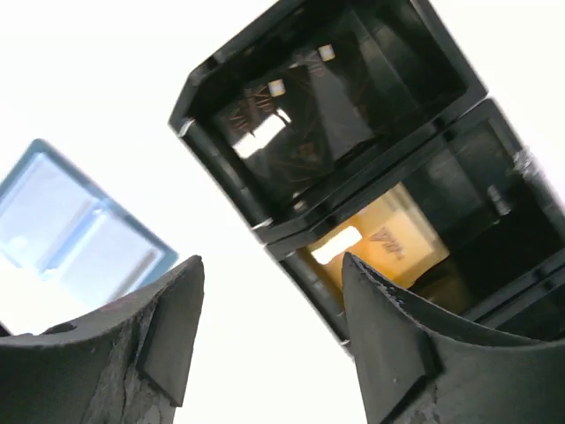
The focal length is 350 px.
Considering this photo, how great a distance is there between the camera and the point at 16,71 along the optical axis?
282mm

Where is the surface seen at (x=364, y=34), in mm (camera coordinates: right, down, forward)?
(64, -143, 270)

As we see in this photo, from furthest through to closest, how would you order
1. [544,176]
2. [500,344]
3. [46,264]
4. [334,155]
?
[46,264], [334,155], [544,176], [500,344]

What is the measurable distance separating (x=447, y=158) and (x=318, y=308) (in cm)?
16.3

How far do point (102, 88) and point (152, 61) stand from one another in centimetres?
4.8

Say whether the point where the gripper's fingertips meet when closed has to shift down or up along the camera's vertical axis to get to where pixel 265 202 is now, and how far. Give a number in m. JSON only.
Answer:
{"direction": "up", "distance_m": 0.029}

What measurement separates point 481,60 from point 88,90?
1.059 ft

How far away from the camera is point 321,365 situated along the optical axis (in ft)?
1.057

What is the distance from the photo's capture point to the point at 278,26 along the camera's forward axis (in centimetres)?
21.0

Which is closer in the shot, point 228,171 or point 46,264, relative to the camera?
point 228,171

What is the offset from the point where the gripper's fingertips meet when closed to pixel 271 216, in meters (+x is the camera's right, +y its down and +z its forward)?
(-0.004, -0.019, 0.110)

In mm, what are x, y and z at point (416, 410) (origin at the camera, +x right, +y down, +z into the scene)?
(28, 41, 73)

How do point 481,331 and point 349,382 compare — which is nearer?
point 481,331

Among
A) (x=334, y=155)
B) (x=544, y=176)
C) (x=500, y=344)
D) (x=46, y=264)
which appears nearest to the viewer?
(x=500, y=344)

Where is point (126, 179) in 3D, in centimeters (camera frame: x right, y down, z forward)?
(-13.4, -3.0, 29.6)

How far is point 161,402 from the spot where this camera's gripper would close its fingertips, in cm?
7.0

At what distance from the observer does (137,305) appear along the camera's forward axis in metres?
0.089

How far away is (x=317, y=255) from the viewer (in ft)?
0.900

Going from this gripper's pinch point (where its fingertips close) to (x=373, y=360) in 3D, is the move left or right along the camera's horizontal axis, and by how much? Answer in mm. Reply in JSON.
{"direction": "right", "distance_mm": 31}

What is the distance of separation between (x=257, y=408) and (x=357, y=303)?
0.265m

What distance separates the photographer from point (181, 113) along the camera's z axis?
0.239 metres

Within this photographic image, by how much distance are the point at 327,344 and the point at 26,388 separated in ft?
0.976

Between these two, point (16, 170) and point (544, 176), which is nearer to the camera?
point (544, 176)

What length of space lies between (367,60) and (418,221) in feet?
0.450

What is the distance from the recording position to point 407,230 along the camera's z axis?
0.945ft

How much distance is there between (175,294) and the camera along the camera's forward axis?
0.342ft

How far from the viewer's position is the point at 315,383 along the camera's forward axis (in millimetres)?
325
